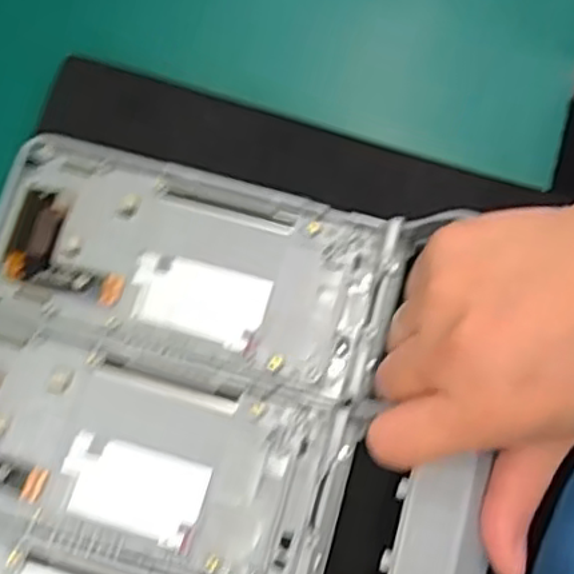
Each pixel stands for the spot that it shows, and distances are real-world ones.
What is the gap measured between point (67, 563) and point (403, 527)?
133 millimetres

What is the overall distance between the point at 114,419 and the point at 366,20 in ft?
0.976

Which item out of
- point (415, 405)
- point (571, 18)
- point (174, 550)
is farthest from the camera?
point (571, 18)

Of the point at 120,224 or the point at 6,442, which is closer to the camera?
the point at 6,442

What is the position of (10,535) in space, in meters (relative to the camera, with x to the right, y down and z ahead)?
(-0.107, 0.096, 0.302)

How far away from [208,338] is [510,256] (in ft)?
0.427

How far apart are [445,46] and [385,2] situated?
4.7cm

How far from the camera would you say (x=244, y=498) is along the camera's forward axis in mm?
313

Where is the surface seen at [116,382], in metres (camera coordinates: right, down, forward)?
(-0.070, 0.039, 0.323)

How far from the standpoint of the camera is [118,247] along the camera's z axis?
342 millimetres

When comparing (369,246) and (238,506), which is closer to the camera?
(238,506)

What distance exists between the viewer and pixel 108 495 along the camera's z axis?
31.0 cm

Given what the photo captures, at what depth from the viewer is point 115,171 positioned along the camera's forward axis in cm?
35.0

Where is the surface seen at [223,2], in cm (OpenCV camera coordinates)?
(-3.8, -16.9, 47.8)

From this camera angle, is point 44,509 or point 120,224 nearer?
point 44,509

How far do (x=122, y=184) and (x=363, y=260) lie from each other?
0.111m

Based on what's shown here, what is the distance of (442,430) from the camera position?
10.21 inches

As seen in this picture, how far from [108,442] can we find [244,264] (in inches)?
3.70

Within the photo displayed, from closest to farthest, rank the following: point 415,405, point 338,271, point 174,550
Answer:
point 415,405 → point 174,550 → point 338,271

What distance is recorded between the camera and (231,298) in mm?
338

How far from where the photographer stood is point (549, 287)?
10.07 inches

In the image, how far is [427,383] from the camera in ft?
0.893

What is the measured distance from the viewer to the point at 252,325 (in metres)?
0.334
